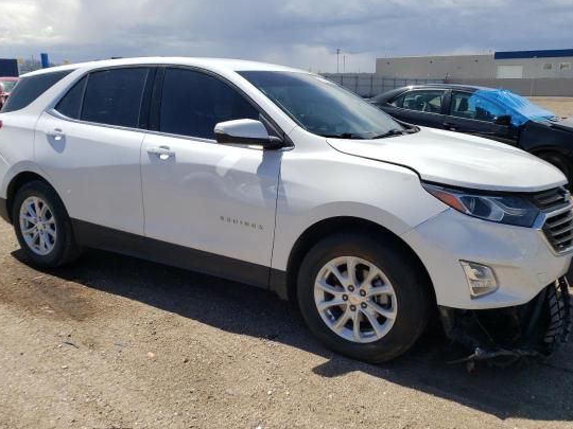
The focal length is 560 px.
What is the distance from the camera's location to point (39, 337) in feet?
12.4

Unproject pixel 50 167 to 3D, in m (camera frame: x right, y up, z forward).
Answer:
(-1.96, 0.39, 4.63)

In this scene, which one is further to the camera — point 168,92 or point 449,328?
point 168,92

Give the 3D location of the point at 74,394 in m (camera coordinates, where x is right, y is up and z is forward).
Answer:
(-1.18, -1.01, 3.11)

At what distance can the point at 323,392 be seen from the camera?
318 centimetres

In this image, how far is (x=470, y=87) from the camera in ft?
29.6

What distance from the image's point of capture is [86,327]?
3.93 meters

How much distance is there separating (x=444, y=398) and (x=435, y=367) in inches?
13.6

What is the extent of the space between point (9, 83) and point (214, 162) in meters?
21.0

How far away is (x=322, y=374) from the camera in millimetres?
3358

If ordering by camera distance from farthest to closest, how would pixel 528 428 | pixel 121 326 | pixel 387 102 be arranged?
1. pixel 387 102
2. pixel 121 326
3. pixel 528 428

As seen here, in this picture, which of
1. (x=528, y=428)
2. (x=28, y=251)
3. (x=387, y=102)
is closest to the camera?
(x=528, y=428)

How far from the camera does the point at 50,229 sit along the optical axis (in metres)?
4.83

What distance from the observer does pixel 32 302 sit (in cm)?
434

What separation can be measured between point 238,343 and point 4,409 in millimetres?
1430

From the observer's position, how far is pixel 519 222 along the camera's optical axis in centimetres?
306

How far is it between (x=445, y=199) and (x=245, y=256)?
54.1 inches

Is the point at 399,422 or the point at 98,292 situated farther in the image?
the point at 98,292

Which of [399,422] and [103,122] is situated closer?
[399,422]

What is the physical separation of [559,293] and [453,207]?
100 centimetres

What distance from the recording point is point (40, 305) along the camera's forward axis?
14.1 ft

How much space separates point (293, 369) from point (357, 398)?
18.5 inches

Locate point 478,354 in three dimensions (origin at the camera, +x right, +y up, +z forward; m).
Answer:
(1.06, -0.78, 3.14)
